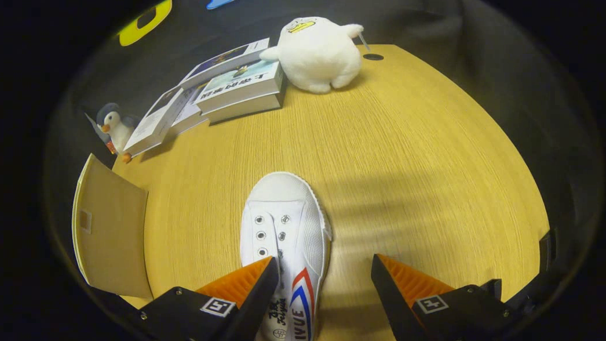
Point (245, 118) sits 34.1 centimetres from the camera.
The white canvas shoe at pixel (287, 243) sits 14.9 centimetres from the camera.
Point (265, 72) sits 30.0 centimetres from the camera.
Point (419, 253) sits 15.5 centimetres from the camera.
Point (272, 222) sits 16.1 centimetres from the camera.
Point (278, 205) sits 16.9 centimetres from the camera.
